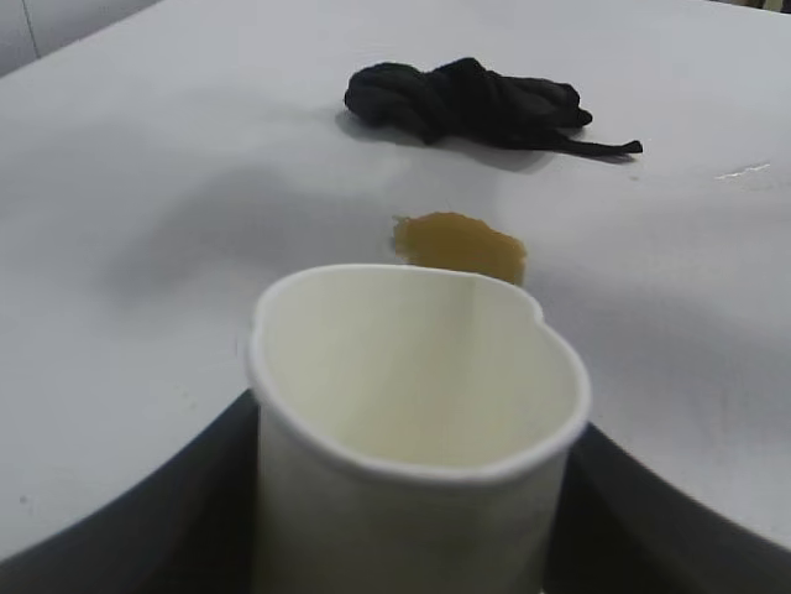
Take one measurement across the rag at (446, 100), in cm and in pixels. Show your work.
Real span ≈ 11.7 cm
Opposite edges: (345, 92), (588, 113)
Span in pixels = √((588 − 345)² + (113 − 92)²) = 244 px
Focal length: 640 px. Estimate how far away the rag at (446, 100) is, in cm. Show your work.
Distance from the camera = focal length × real span ÷ span in pixels = 640 × 11.7 ÷ 244 = 30.7 cm
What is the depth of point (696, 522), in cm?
7.5
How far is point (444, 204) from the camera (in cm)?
27.5
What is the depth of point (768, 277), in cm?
25.6
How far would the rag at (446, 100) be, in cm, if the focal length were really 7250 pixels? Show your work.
Distance from the camera = focal length × real span ÷ span in pixels = 7250 × 11.7 ÷ 244 = 347.6 cm
